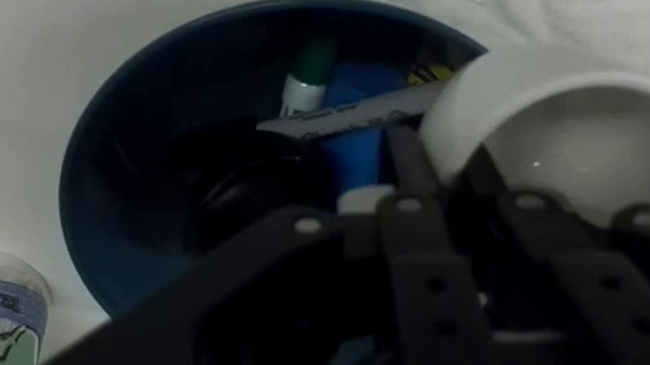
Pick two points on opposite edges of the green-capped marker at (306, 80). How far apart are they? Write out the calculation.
Actual span ≈ 3.2 cm
Edge pixels: (296, 114), (321, 36)
Span in pixels = √((321 − 296)² + (114 − 36)²) = 82 px
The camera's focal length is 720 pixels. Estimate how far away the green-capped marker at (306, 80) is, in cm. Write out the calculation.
Depth = focal length × actual span ÷ span in pixels = 720 × 3.2 ÷ 82 = 28.1 cm
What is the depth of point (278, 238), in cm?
11.6
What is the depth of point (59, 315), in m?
0.361
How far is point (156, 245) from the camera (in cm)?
28.9
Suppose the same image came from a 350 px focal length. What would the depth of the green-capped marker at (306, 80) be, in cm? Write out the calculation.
Depth = focal length × actual span ÷ span in pixels = 350 × 3.2 ÷ 82 = 13.7 cm
